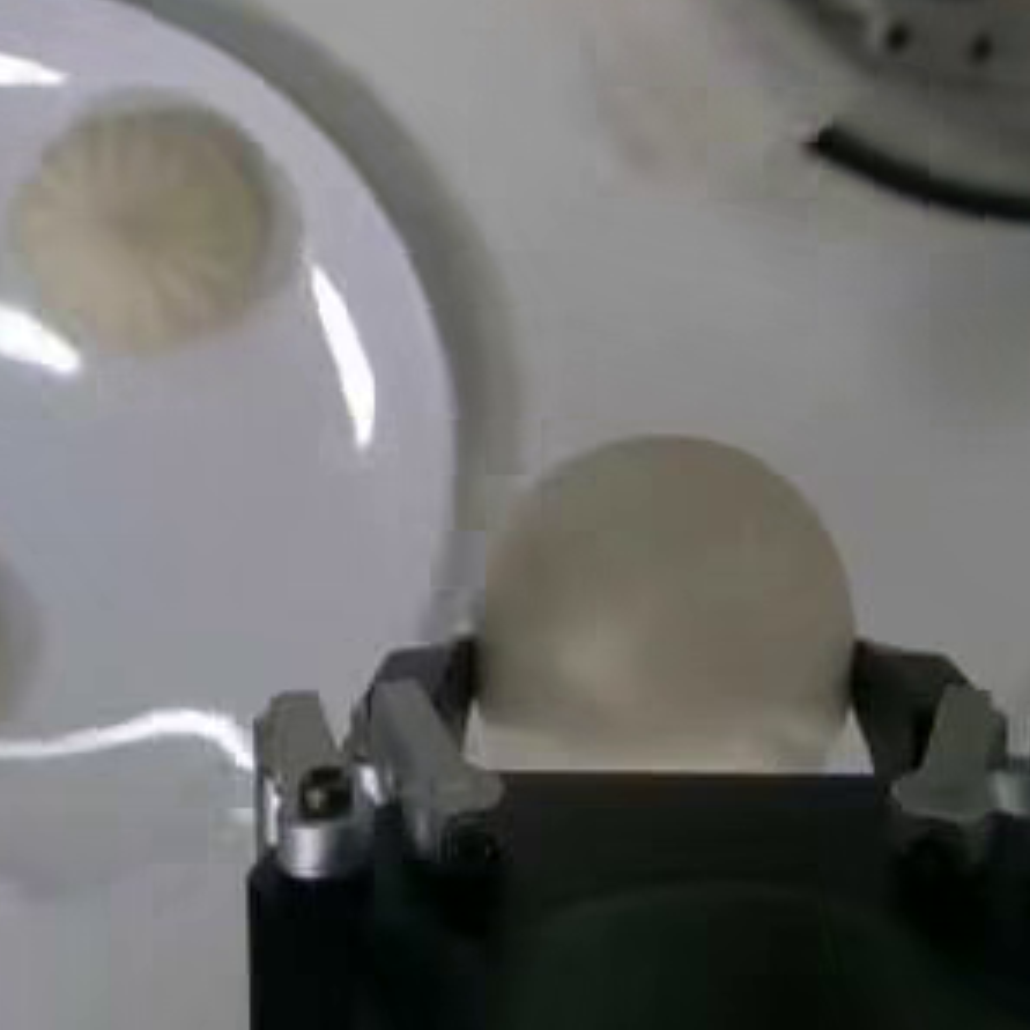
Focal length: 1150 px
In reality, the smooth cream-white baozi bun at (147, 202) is 8.3cm wide.
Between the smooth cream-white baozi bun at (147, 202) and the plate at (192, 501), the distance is 10.9cm.
